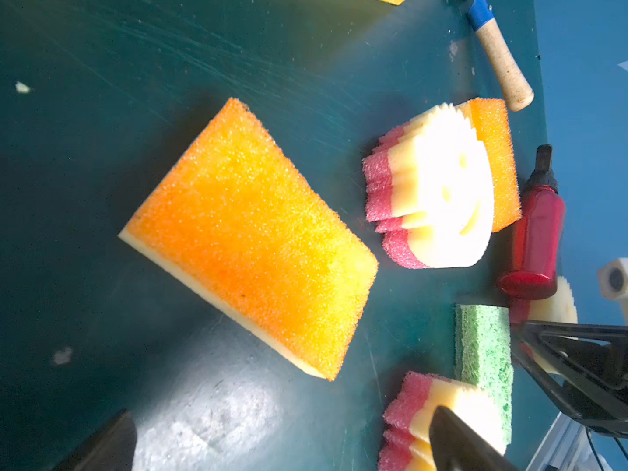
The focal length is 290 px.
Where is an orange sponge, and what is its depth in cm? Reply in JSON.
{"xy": [233, 223], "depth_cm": 12.0}
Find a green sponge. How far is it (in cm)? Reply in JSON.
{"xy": [482, 354], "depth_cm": 24.7}
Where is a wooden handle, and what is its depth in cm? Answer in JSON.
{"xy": [517, 90], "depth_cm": 30.1}
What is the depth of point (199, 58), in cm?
13.6
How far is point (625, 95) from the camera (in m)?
0.42
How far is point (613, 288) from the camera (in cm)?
27.4
